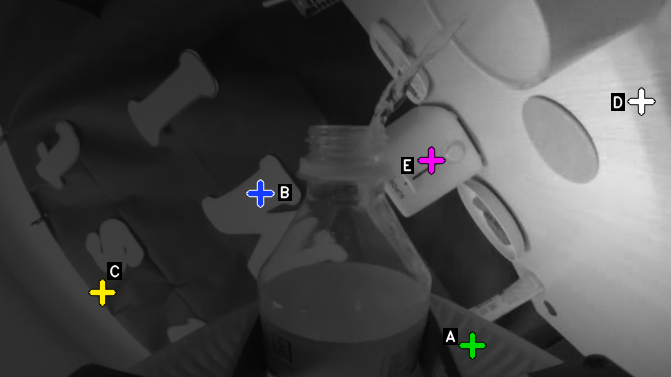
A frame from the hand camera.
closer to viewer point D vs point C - point D
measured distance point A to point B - 0.85 m
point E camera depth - 0.55 m
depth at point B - 0.91 m
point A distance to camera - 0.10 m
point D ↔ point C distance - 1.56 m
